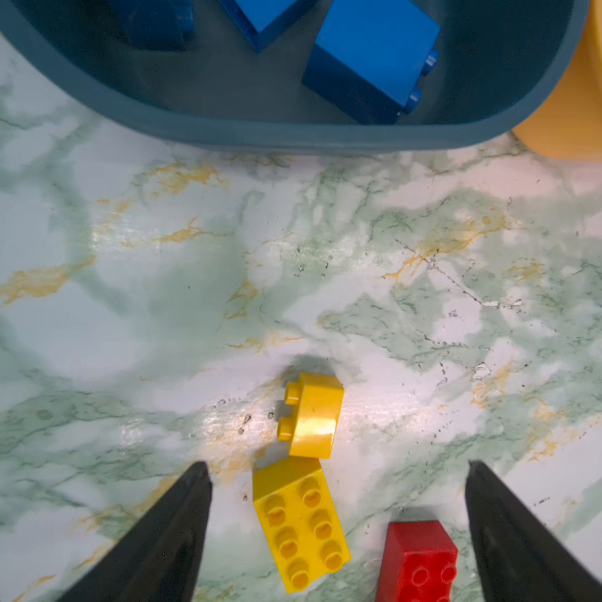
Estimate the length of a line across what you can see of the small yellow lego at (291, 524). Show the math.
Real span ≈ 3.2 cm
Edges: (265, 534), (334, 510)
Apparent span = √((334 - 265)² + (534 - 510)²) = 73 px
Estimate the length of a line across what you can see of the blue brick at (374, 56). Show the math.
Real span ≈ 4.0 cm
Edges: (319, 33), (420, 76)
Apparent span = √((420 - 319)² + (76 - 33)²) = 110 px
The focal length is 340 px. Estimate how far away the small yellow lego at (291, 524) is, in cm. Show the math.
Depth = focal length × real span / apparent span = 340 × 3.2 / 73 = 14.9 cm
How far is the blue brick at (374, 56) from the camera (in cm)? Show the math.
Depth = focal length × real span / apparent span = 340 × 4.0 / 110 = 12.4 cm
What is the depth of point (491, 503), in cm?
8.0
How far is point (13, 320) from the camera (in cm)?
13.4
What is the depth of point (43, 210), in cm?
13.2
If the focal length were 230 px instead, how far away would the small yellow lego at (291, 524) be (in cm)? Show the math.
Depth = focal length × real span / apparent span = 230 × 3.2 / 73 = 10.1 cm
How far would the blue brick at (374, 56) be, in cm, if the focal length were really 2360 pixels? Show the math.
Depth = focal length × real span / apparent span = 2360 × 4.0 / 110 = 85.8 cm
